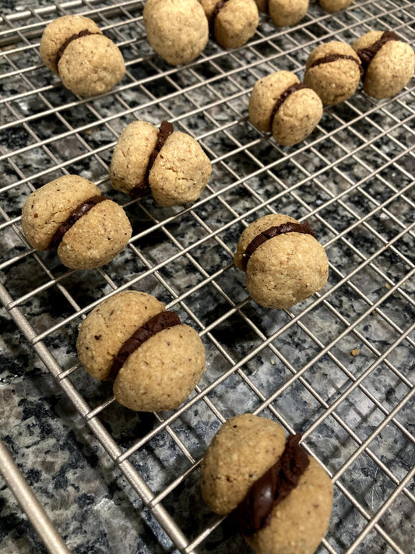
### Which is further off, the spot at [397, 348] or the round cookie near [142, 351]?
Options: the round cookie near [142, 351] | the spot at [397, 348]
the spot at [397, 348]

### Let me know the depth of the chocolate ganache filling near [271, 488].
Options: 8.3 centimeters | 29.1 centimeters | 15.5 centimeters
15.5 centimeters

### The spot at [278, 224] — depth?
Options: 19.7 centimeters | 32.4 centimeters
19.7 centimeters

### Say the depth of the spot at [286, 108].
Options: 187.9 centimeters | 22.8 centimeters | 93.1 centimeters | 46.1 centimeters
22.8 centimeters

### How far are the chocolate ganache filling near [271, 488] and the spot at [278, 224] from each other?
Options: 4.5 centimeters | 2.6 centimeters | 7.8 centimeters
7.8 centimeters

